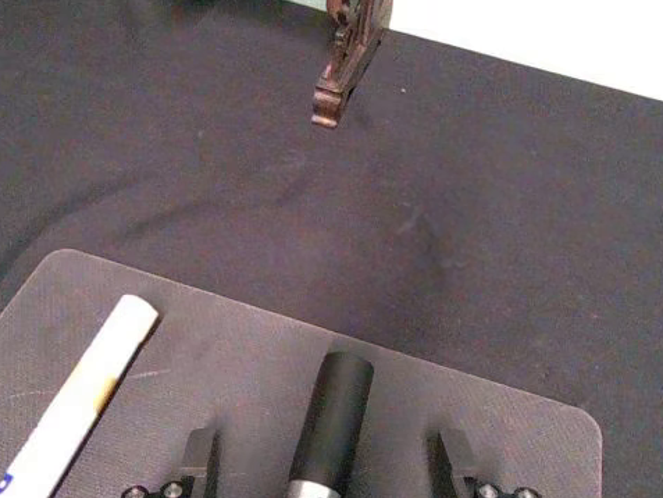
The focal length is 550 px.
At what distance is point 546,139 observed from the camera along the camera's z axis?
0.948ft

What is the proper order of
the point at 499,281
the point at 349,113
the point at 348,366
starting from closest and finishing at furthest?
the point at 348,366 → the point at 499,281 → the point at 349,113

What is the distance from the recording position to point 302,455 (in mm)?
169

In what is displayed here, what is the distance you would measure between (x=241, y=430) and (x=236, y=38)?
23.4 cm

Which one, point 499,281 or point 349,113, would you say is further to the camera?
point 349,113

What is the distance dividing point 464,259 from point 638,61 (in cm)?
16.0

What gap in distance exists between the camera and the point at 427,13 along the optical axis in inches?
12.83

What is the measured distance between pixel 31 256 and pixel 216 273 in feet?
0.259

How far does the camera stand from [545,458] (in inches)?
7.56

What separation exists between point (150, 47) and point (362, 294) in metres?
0.199

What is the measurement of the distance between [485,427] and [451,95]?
184 mm

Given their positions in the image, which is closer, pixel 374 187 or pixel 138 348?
pixel 138 348

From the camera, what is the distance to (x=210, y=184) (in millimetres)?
255

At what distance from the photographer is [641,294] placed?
0.237m

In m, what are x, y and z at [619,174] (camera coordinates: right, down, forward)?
(0.141, -0.036, 0.277)

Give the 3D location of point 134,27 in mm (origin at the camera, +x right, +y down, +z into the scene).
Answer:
(-118, -132, 325)

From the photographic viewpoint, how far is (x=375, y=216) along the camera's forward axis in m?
0.251

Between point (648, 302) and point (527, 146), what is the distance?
3.77 inches

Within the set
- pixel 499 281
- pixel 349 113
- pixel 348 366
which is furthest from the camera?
pixel 349 113

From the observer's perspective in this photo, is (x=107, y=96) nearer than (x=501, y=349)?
No

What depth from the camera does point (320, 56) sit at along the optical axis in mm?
320

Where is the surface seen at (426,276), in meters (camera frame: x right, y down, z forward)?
(0.040, 0.012, 0.234)

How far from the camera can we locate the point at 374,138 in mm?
282
